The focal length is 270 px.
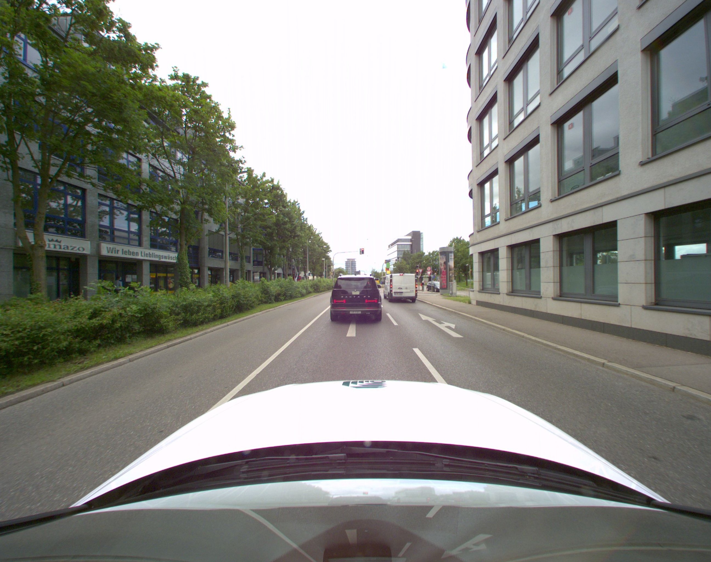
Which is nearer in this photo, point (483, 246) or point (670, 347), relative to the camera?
point (670, 347)

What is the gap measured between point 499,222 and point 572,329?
600cm

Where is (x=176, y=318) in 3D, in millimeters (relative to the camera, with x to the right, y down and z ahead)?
(-5444, 1145, 7863)

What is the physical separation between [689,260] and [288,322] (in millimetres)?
10347

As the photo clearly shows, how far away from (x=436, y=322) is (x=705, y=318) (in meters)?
5.81

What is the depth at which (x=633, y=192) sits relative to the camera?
5.97 m

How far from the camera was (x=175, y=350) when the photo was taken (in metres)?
6.38

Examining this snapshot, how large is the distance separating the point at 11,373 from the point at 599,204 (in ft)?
40.6

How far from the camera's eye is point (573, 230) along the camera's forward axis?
7875 millimetres

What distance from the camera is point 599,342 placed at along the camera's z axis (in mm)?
5792

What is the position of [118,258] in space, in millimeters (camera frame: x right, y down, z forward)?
(-15202, -1305, 16733)

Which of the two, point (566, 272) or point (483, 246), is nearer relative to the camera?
point (566, 272)

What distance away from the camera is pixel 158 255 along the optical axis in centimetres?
2001

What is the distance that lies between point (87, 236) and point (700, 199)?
78.7 ft

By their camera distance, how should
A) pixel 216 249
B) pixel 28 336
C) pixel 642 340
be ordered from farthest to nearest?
pixel 216 249, pixel 642 340, pixel 28 336

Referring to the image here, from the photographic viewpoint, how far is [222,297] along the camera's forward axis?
10498 millimetres

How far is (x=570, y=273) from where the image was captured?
26.7 ft

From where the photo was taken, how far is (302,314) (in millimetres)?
12208

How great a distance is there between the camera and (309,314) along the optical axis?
39.4 feet

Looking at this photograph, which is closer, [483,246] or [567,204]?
[567,204]

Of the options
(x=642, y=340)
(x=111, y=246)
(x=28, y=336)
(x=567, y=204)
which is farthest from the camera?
(x=111, y=246)

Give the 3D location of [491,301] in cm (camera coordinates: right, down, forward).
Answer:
(618, 103, 1254)

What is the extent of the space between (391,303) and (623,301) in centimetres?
1155
